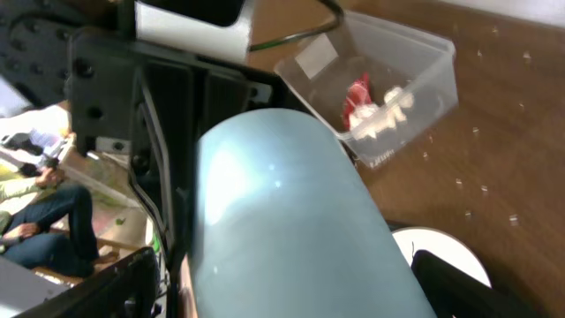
Query: How far does the point at (x=412, y=95) lie from the point of view of this shot in metres?
Result: ~0.363 m
Query: The point at (x=455, y=116) is it farther from camera than the point at (x=381, y=234)?
Result: yes
Query: Is it the point at (x=474, y=228) or the point at (x=331, y=280) that's closer to the camera?
Result: the point at (x=331, y=280)
